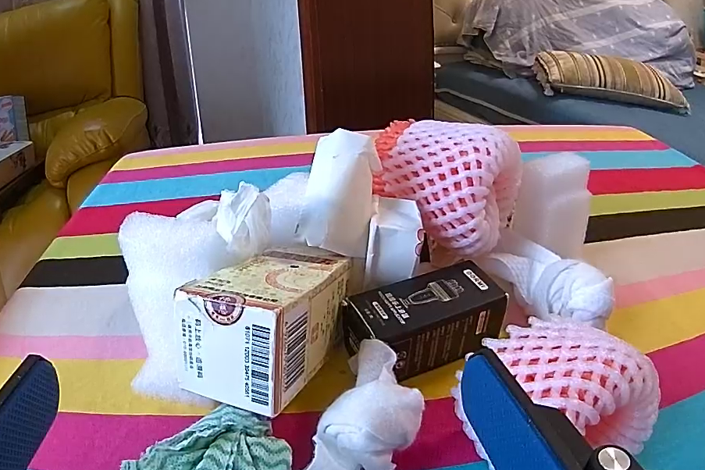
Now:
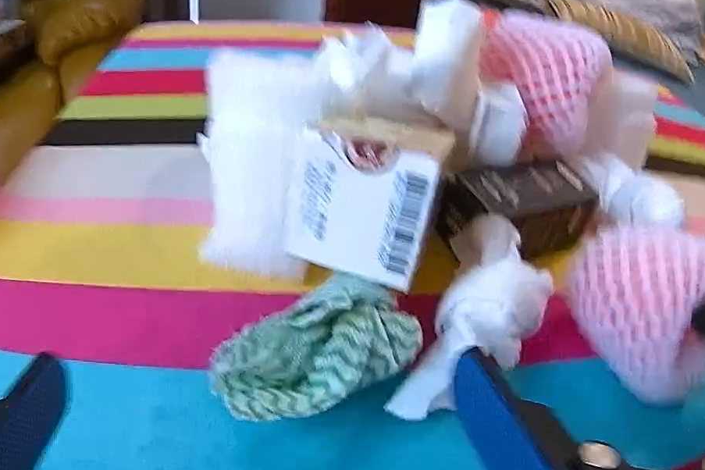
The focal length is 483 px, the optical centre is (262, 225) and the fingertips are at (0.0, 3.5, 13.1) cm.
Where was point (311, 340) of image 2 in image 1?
[188, 460]
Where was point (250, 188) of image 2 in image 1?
[163, 331]
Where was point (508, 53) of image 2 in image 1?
[408, 168]
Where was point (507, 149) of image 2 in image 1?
[403, 266]
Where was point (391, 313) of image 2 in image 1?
[258, 437]
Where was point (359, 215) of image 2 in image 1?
[224, 359]
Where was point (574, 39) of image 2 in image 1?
[470, 142]
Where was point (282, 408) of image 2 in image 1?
out of view
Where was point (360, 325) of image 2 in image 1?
[226, 448]
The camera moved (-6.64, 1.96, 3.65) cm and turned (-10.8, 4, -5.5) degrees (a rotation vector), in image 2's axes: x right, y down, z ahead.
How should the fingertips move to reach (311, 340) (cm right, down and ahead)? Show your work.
In image 1: (188, 460)
Lens distortion: large, but it mostly cancels out here
Corrected for the turn = (188, 460) rotated by (10.8, -4, 5.5) degrees = (142, 349)
Shift in x = 142 − 311 = -169 px
Pixels from centre = 142 − 262 = -120 px
Depth = (focal length × move right − pixels from centre × move ahead) ÷ shift = (483 × (-6.64) − (-120) × 3.65) ÷ (-169) = (-3207.12 − (-438)) ÷ (-169) = -2769.12 ÷ (-169) = 16.4 cm
Right of the camera = (x − centre x) × depth ÷ focal length = (311 − 262) × 16.4 ÷ 483 = 1.7 cm
Down from the camera = (y − centre y) × depth ÷ focal length = (340 − 225) × 16.4 ÷ 483 = 3.9 cm
Offset = (right, down, depth) − fingertips = (1.7, 3.9, 16.4) − (0.0, 3.5, 13.1) = (1.7, 0.4, 3.3) cm
Would closing now pinch that exact spot? no
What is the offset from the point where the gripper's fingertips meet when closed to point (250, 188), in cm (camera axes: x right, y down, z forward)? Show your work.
In image 1: (163, 331)
Lens distortion: small
Corrected for the turn = (163, 331) rotated by (10.8, -4, 5.5) degrees = (124, 228)
Shift in x = 124 − 250 = -126 px
Pixels from centre = 124 − 262 = -138 px
Depth = (focal length × move right − pixels from centre × move ahead) ÷ shift = (483 × (-6.64) − (-138) × 3.65) ÷ (-126) = (-3207.12 − (-503.7)) ÷ (-126) = -2703.42 ÷ (-126) = 21.5 cm
Right of the camera = (x − centre x) × depth ÷ focal length = (250 − 262) × 21.5 ÷ 483 = -0.5 cm
Down from the camera = (y − centre y) × depth ÷ focal length = (188 − 225) × 21.5 ÷ 483 = -1.6 cm
Offset = (right, down, depth) − fingertips = (-0.5, -1.6, 21.5) − (0.0, 3.5, 13.1) = (-0.5, -5.1, 8.4) cm
Would closing now pinch that exact spot? no
